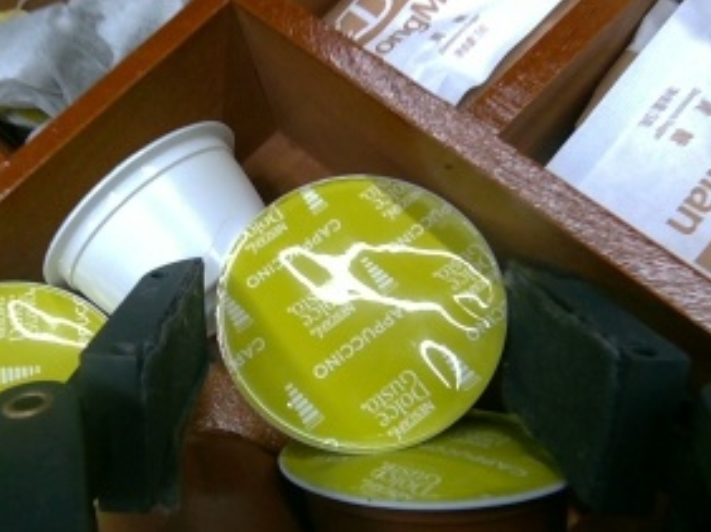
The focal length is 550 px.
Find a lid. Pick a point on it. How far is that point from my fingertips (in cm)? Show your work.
Where the fingertips would meet: pixel (347, 291), depth ≈ 11.2 cm
Lid: pixel (361, 291), depth ≈ 10.1 cm
Ahead = object depth - fingertip depth = 10.1 - 11.2 = -1.1 cm
Right of the fingertips ≈ 0.2 cm
Down from the fingertips ≈ -0.1 cm
Straight-line distance = sqrt(ahead^2 + right^2 + down^2) = sqrt((-1.1)^2 + 0.2^2 + (-0.1)^2) = 1.1 cm
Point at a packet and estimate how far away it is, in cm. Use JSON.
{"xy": [699, 152], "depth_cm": 9.7}
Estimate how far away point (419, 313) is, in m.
0.10
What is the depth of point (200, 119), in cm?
12.9
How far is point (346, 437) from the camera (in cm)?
9.3
